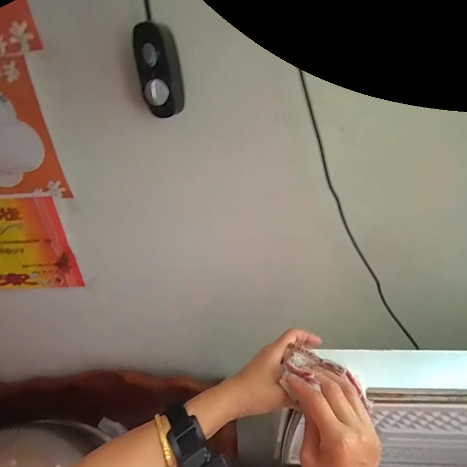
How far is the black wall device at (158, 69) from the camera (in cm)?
37.4
